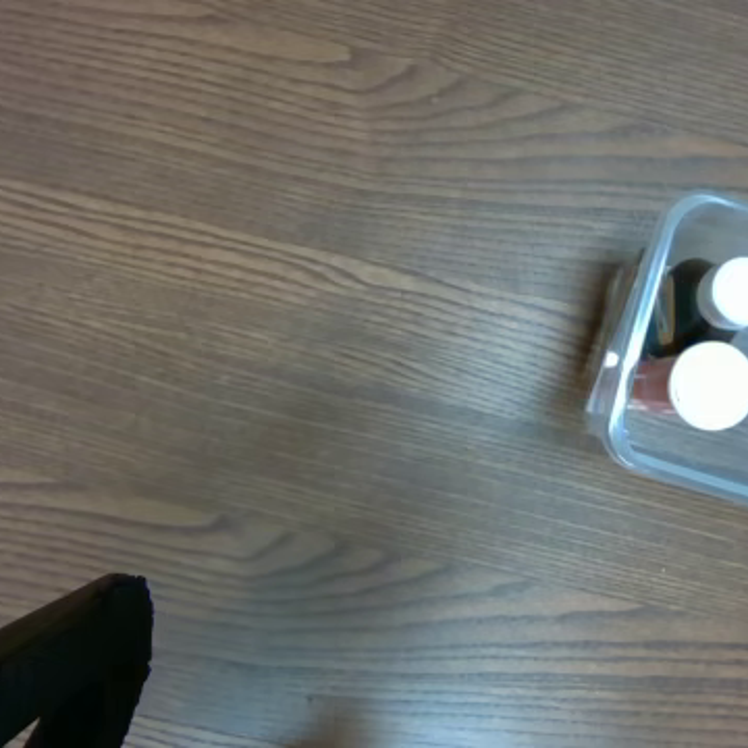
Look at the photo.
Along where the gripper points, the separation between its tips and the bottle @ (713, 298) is 20 centimetres.
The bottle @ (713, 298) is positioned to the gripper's right.
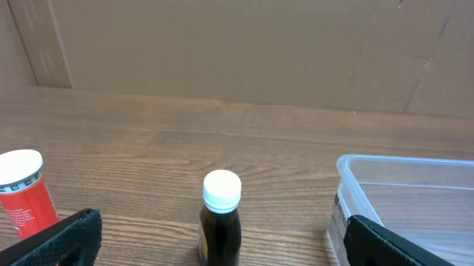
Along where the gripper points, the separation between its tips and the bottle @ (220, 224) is 7 centimetres.
